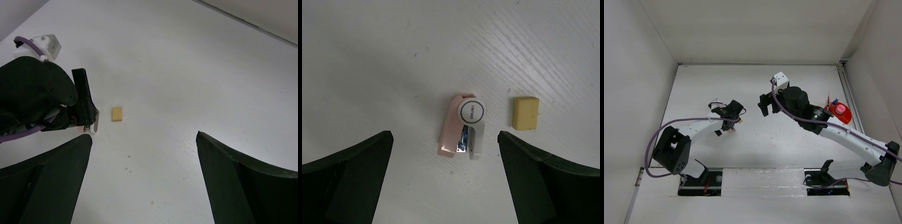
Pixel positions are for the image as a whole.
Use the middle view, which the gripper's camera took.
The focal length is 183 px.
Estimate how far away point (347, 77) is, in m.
0.17
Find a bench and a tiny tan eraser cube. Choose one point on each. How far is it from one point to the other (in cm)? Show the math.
Bench: pixel (372, 56), depth ~ 16.2 cm
Tiny tan eraser cube: pixel (525, 112), depth ~ 17.9 cm
Difference across the image ~ 15.3 cm
Depth difference = 17.9 - 16.2 = 1.7 cm
Total distance = sqrt(difference across the image**2 + depth difference**2) = sqrt(15.3**2 + 1.7**2) = 15.4 cm
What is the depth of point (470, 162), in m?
0.20
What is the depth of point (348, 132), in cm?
18.0
